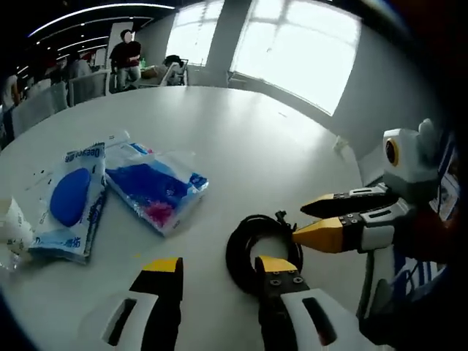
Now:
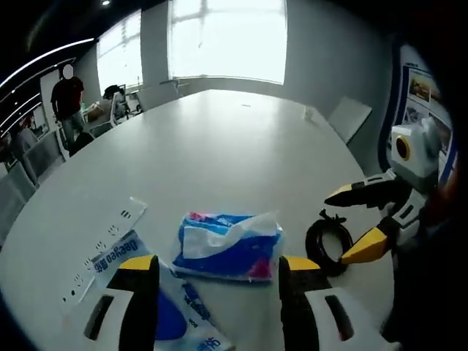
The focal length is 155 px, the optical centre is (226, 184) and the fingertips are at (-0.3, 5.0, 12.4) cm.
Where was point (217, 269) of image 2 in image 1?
[120, 182]
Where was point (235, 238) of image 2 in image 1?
[143, 161]
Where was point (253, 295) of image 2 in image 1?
[141, 239]
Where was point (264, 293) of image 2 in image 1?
[150, 244]
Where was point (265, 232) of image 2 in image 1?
[178, 175]
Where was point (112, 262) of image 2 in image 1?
[77, 158]
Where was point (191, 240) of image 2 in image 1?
[122, 154]
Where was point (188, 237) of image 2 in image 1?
[123, 151]
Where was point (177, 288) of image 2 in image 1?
[97, 191]
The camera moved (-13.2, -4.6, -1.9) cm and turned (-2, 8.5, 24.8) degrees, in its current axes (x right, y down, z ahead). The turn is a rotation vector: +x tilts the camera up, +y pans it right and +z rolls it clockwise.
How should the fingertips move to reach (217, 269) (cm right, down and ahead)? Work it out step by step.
Same point in image 1: (120, 182)
Lens distortion: too large to triangulate
Estimated depth ≈ 17.7 cm
Right of the camera ≈ -1.2 cm
Down from the camera ≈ 10.8 cm
Offset = (right, down, depth) - fingertips = (-1.2, 10.8, 17.7) - (-0.3, 5.0, 12.4) = (-0.9, 5.8, 5.3) cm
If I closed now, would that point be between the fingertips? no
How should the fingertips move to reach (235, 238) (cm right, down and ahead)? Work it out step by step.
Same point in image 1: (143, 161)
Lens distortion: large, but it mostly cancels out here
Without the rotation = (143, 161) rotated by (2, -8.5, -24.8) degrees = (108, 199)
Disparity in x = 108 - 235 = -127 px
Pixels from centre = 108 - 226 = -118 px
Depth = (focal length · move right - pixels from centre · move ahead) / disparity = (155 · (-13.2) - (-118) · (-1.9)) / (-127) = (-2046 - 224.2) / (-127) = -2270.2 / (-127) = 17.9 cm
Right of the camera ≈ 1.1 cm
Down from the camera ≈ 6.5 cm
Offset = (right, down, depth) - fingertips = (1.1, 6.5, 17.9) - (-0.3, 5.0, 12.4) = (1.4, 1.5, 5.5) cm
If I closed now, would that point be between the fingertips? no
